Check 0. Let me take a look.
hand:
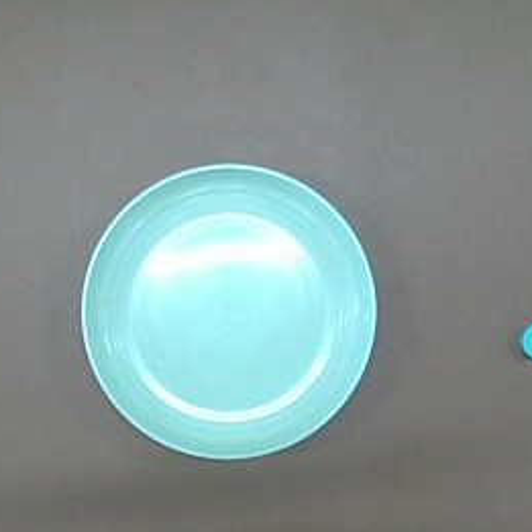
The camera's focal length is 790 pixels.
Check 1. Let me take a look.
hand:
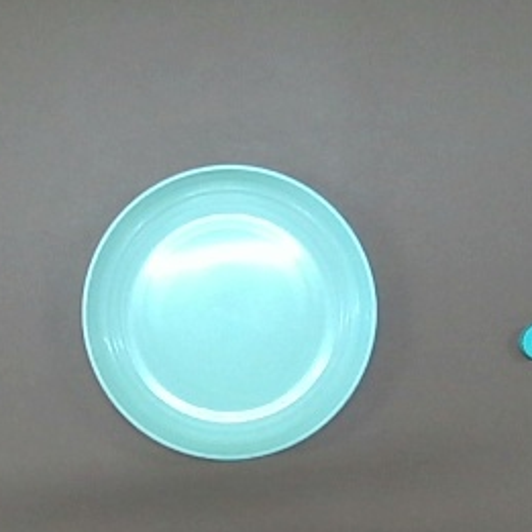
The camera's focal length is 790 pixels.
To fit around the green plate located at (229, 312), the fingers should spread 20cm.
